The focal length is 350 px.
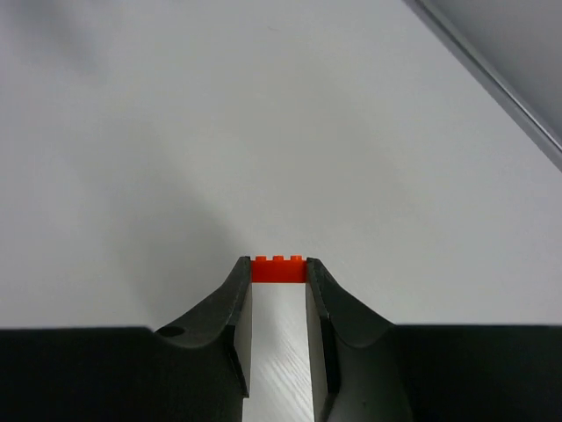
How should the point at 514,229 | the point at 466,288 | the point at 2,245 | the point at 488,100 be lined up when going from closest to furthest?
the point at 2,245 → the point at 466,288 → the point at 514,229 → the point at 488,100

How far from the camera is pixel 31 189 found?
28.1 cm

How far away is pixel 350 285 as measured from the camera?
11.76 inches

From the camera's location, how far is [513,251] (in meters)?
0.33

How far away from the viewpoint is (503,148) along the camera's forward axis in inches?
14.06

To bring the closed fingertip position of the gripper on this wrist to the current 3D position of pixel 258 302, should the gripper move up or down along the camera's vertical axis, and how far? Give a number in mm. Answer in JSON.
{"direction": "down", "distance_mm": 50}

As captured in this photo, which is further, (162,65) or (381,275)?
(162,65)

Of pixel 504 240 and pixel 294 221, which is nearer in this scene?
pixel 294 221

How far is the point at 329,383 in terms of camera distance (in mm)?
78

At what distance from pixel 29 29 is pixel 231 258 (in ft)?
0.93

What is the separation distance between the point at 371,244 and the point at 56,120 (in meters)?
0.30

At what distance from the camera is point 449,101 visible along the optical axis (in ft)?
1.19

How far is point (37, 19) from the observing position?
31.9cm

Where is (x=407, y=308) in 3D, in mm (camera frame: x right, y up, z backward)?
(104, -81, -301)

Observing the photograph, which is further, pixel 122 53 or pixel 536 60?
pixel 536 60

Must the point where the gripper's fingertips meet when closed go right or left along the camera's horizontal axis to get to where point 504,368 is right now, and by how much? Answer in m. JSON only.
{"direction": "right", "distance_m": 0.023}

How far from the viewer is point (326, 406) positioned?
85 mm

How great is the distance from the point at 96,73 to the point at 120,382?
35.5 centimetres

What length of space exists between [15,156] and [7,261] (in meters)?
0.09

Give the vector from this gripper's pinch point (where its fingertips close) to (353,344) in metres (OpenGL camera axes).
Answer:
(0.014, 0.000, 0.091)

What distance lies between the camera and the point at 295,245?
300 mm

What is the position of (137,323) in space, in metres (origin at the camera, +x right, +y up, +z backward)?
(-0.117, -0.084, -0.267)

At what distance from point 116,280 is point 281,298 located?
133 mm

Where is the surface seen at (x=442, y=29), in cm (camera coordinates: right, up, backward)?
(17.5, 21.0, -38.7)

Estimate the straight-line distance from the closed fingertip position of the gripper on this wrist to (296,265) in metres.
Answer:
0.007

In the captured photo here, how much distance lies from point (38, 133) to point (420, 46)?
38.5 cm

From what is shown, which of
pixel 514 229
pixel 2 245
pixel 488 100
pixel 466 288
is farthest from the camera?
pixel 488 100
